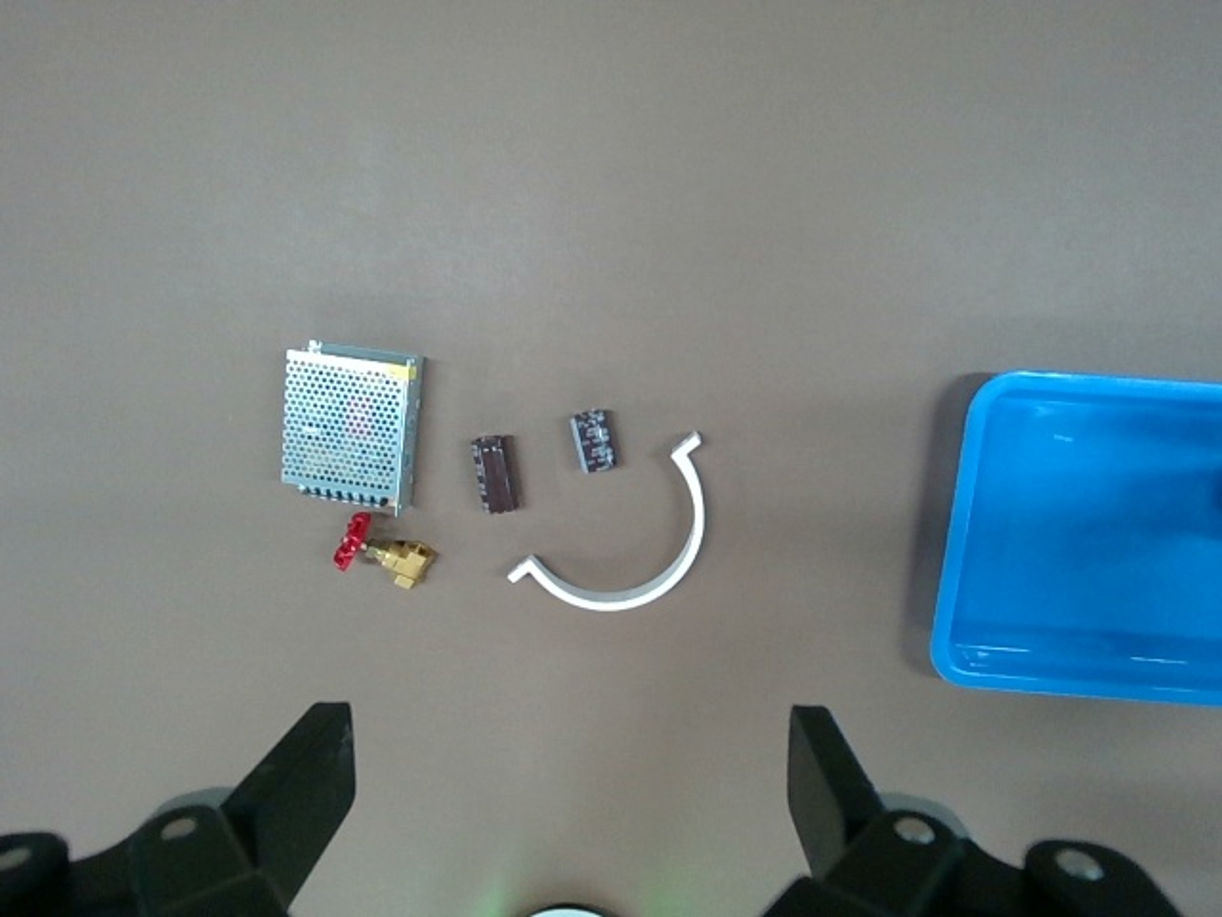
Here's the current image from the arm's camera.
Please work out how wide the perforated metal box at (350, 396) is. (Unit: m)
roughly 0.106 meters
